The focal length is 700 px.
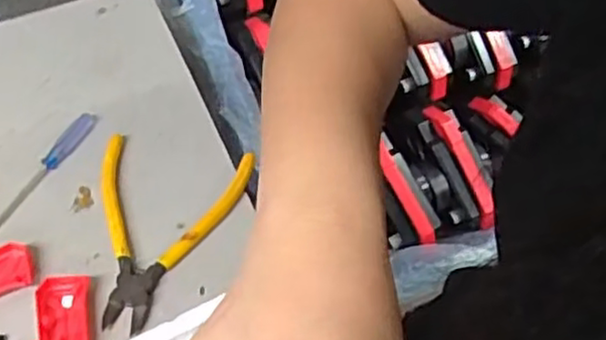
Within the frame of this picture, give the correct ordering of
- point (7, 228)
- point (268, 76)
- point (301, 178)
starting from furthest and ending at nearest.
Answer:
1. point (7, 228)
2. point (268, 76)
3. point (301, 178)

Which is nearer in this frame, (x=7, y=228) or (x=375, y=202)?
(x=375, y=202)

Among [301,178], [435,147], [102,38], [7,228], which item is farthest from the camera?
[435,147]

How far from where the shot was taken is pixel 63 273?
45.7 cm

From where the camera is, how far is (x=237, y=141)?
0.636 m

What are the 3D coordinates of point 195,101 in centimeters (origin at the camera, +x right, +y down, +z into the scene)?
(-8.6, -5.5, 55.2)

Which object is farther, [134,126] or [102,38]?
[102,38]

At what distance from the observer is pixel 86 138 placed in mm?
518

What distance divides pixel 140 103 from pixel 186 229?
0.122m

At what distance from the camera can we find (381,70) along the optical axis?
338 millimetres

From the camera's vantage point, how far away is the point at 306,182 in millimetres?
278

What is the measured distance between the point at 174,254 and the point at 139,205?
55 millimetres

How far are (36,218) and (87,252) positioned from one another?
0.156 ft

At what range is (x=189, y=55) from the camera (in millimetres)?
630

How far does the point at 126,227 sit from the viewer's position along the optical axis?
474mm

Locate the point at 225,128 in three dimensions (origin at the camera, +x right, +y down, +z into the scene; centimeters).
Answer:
(-7.0, -3.8, 62.9)

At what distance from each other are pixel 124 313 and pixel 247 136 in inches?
9.53

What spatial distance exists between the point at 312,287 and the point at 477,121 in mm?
570

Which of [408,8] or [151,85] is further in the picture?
[151,85]

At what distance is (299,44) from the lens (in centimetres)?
34.1

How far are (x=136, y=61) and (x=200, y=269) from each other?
206 millimetres

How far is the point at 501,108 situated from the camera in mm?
775

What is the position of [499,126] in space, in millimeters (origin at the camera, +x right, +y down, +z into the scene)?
(217, -48, 779)
